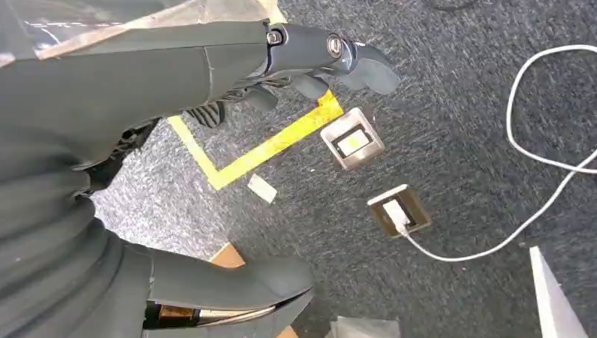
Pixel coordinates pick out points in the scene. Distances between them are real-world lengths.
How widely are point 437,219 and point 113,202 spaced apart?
1170 millimetres

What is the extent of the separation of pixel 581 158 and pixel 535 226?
6.38 inches

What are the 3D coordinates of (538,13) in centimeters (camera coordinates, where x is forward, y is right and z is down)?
(51.1, 39.8, -25.8)

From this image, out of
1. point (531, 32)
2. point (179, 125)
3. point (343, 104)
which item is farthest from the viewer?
point (179, 125)

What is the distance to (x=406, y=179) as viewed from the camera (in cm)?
72.1

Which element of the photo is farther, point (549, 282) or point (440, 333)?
point (440, 333)

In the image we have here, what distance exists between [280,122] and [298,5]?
26.6 cm

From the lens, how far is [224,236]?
1.069 m

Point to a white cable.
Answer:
(558,158)

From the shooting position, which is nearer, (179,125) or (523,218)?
(523,218)

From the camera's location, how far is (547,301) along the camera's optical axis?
472mm

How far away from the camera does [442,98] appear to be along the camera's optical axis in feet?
2.045

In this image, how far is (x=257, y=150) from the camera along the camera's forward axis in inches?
34.19

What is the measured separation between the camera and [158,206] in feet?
3.802

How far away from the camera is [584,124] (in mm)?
542

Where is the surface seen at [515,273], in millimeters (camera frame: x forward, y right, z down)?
(697, 487, 235)

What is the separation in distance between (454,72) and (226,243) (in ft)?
2.762

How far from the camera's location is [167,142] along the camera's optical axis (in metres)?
1.010
